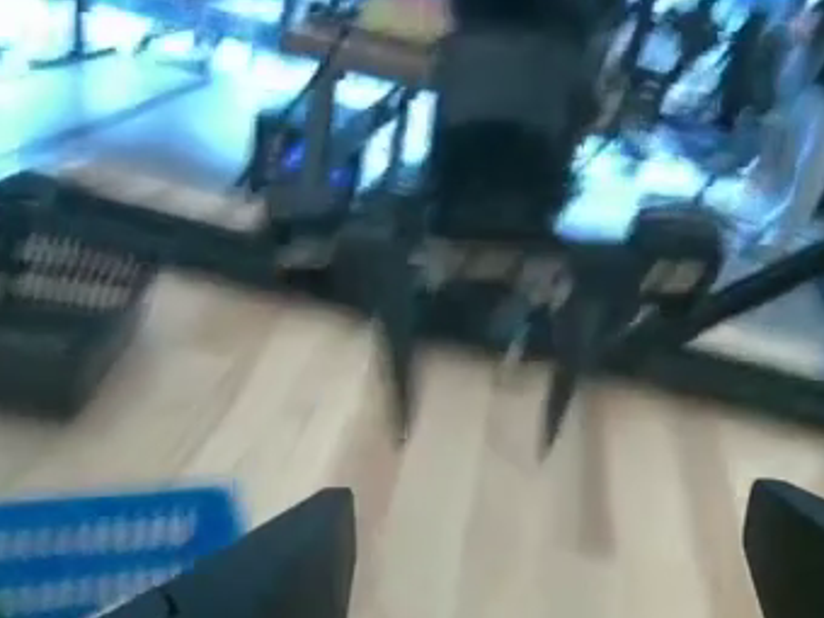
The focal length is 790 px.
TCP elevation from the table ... 22.2 cm.
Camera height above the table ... 29.1 cm.
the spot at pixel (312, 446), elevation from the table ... 0.0 cm.
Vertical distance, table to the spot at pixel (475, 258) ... 17.1 cm.
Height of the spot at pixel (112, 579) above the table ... 2.4 cm.
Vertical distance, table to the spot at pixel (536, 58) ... 25.1 cm.
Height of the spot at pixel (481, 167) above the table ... 20.5 cm.
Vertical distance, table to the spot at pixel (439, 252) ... 17.0 cm.
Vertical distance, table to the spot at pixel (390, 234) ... 17.9 cm.
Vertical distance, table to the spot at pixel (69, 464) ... 0.0 cm.
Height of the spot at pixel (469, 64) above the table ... 24.4 cm.
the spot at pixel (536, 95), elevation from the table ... 24.0 cm.
